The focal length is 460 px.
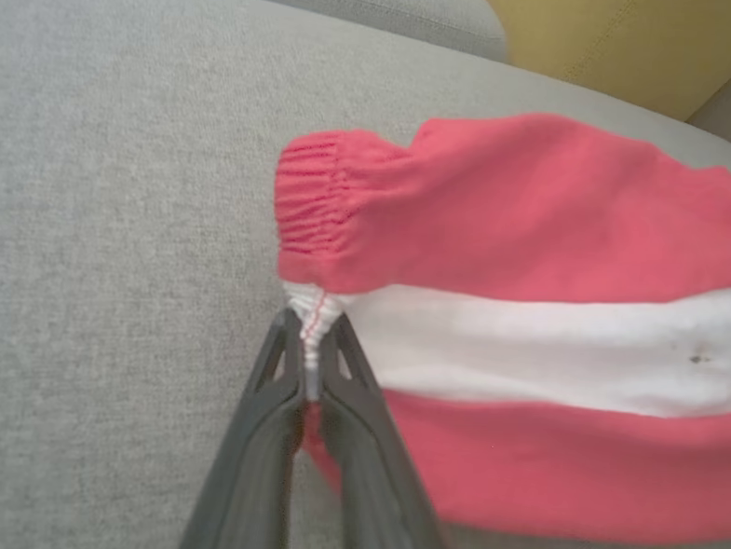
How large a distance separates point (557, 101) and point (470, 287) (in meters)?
0.303

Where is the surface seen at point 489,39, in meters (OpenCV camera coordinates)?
(0.157, -0.302, 0.606)

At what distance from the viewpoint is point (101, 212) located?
0.139m

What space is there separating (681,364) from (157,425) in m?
0.147

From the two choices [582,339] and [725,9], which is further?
[725,9]

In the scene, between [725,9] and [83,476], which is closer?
[83,476]

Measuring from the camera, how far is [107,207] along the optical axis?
14.1 cm

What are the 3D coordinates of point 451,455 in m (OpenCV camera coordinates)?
(0.022, 0.046, 0.119)

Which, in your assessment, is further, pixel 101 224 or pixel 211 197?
pixel 211 197

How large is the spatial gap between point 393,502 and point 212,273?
0.102 metres

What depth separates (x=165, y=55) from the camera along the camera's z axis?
0.205 metres

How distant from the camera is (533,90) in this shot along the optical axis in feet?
1.209

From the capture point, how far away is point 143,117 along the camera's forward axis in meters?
0.172

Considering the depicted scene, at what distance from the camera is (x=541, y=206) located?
147 mm

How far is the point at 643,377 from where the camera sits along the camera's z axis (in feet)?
0.450

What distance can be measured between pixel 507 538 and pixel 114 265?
0.469 feet

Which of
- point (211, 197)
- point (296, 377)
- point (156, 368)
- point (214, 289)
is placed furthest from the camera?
point (211, 197)

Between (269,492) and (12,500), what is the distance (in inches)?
2.91

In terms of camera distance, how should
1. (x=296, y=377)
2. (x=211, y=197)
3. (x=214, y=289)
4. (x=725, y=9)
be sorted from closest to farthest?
(x=296, y=377), (x=214, y=289), (x=211, y=197), (x=725, y=9)

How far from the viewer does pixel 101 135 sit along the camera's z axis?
0.518ft

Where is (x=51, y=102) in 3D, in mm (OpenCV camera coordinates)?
(-119, -66, 159)

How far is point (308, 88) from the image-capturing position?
234 mm

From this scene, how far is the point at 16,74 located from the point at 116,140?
0.172 feet
